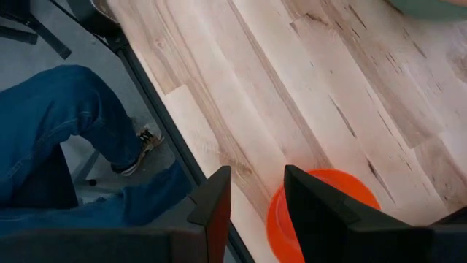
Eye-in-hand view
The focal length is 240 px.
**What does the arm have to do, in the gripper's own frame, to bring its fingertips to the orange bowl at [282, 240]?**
Right: 4.6 centimeters, down: 16.1 centimeters, forward: 12.1 centimeters

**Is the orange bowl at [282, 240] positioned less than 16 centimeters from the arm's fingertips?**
No

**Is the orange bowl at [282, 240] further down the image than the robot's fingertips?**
Yes

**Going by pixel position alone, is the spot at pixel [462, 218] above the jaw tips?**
No

